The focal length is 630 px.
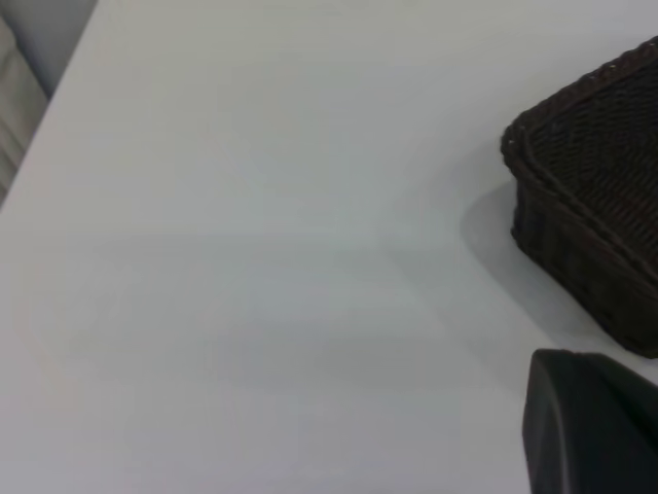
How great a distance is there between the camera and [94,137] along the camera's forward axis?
0.561 m

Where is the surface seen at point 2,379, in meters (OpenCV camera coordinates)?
(-0.231, 0.086, 0.441)

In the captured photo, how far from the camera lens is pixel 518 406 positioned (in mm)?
430

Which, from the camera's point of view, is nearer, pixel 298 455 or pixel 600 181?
pixel 298 455

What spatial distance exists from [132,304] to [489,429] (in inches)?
10.68

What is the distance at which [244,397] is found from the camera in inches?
17.06

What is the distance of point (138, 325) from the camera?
463 mm

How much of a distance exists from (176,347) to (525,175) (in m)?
0.267

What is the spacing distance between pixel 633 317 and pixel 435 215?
16.8cm

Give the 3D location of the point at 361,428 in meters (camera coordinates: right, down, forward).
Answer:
(0.017, 0.116, 0.422)

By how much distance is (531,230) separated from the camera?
45.7 cm

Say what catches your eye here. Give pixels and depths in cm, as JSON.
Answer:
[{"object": "black basket", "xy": [596, 225], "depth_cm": 38.0}]

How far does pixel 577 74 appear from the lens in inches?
23.63

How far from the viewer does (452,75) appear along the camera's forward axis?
1.971 ft

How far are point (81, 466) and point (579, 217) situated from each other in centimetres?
35.0

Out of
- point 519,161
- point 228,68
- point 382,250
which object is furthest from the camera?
point 228,68

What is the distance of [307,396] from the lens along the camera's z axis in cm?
43.4

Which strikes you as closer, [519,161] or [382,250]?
[519,161]
